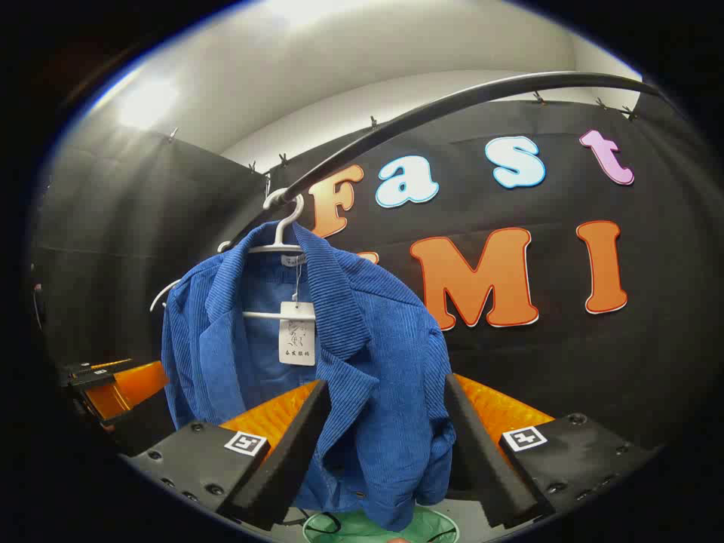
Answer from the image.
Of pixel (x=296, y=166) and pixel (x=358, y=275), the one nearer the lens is pixel (x=358, y=275).
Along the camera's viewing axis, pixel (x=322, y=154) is 111.7 cm out.
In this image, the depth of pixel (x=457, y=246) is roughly 71.3 cm.
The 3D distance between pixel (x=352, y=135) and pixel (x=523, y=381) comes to 137.1 cm.
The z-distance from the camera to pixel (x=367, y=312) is 29.4 cm.
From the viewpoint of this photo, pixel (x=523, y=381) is 54.9 cm away.
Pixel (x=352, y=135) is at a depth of 103.7 cm.
